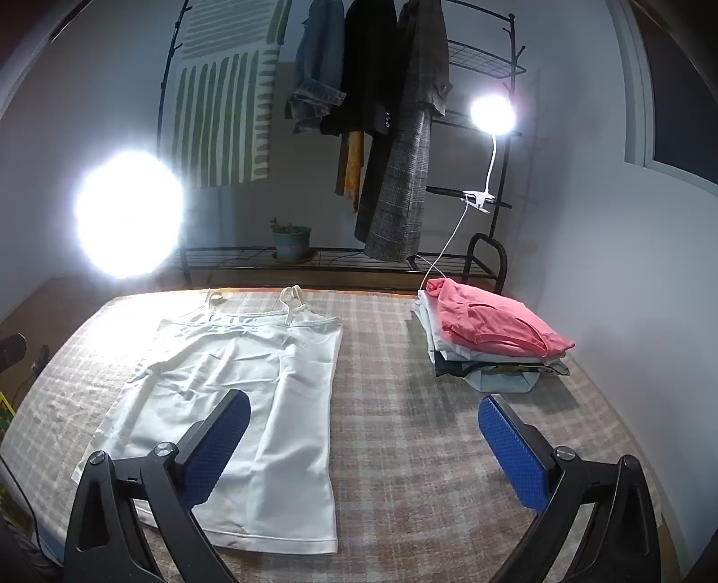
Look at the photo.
Question: I need to know which is nearer the camera, point (203, 523) or point (264, 184).
Answer: Point (203, 523)

Question: What is the distance between point (488, 483) and point (444, 508), measured point to point?
Answer: 0.066 metres

Question: quick check: point (444, 508) or point (477, 322) closer to cam?
Answer: Point (444, 508)

Question: For point (488, 483) and point (408, 138), whose distance to the camera is larger?
Answer: Point (408, 138)

Question: how far point (203, 523) from point (264, 184)
Answer: 1.575 metres

Question: Range to point (188, 370)?
Answer: 0.378 metres

Question: How distant is point (188, 370) from point (477, 322)?
Answer: 0.471 metres

